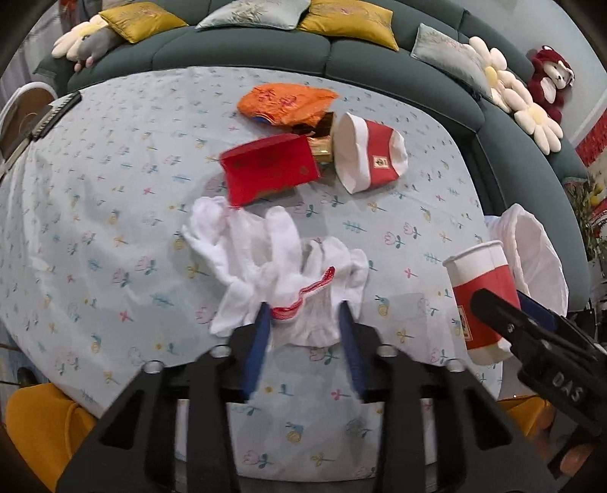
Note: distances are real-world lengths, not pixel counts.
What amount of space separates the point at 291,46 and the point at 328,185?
73.6cm

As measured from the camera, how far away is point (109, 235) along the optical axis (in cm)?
18.4

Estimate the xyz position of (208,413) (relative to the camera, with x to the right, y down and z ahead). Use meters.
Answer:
(-0.025, 0.044, 0.046)

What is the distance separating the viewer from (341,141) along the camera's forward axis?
0.23 m

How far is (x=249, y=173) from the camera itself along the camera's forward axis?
8.48 inches

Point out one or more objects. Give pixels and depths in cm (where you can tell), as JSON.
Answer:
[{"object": "red envelope", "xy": [265, 170], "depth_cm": 21.6}, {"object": "low table", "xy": [95, 212]}, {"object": "small gold box", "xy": [323, 148], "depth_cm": 23.9}, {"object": "orange wrapper", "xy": [285, 102], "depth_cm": 26.4}, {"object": "red plush toy", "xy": [549, 76]}, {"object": "white gloves", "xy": [273, 258], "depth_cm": 16.8}]

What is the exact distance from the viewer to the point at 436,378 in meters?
0.06

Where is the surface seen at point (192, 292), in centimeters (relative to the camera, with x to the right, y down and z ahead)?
(-9.5, 3.9, 18.0)

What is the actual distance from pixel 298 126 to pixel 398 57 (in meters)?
0.84

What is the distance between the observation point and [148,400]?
0.151 feet

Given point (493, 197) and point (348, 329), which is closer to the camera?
point (348, 329)

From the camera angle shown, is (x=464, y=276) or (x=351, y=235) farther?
(x=351, y=235)

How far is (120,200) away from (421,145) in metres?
0.44

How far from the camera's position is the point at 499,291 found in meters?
0.12

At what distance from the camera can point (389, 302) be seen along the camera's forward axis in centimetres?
20.5

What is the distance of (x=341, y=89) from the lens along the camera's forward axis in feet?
1.21

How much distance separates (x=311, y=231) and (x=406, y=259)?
10.4 centimetres

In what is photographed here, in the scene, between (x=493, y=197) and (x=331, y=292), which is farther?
(x=493, y=197)
